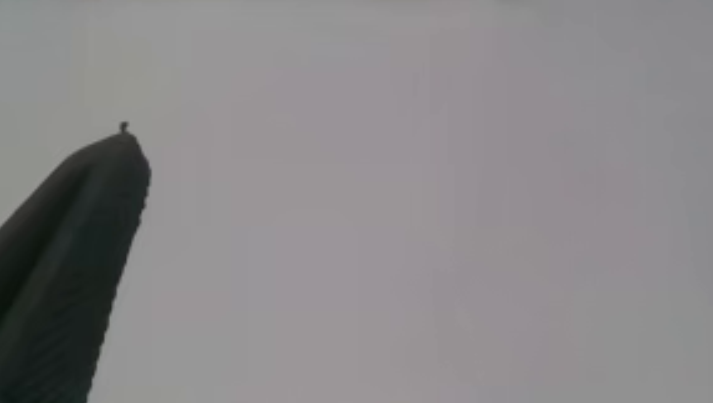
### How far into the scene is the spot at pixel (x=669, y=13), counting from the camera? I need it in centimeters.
43.1

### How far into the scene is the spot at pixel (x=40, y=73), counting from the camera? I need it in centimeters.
39.6

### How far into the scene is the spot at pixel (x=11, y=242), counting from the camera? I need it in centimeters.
9.6

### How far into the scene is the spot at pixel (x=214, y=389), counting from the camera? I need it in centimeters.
26.2

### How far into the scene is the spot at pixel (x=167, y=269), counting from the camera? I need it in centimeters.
30.0

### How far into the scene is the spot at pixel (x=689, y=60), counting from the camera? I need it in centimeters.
39.9

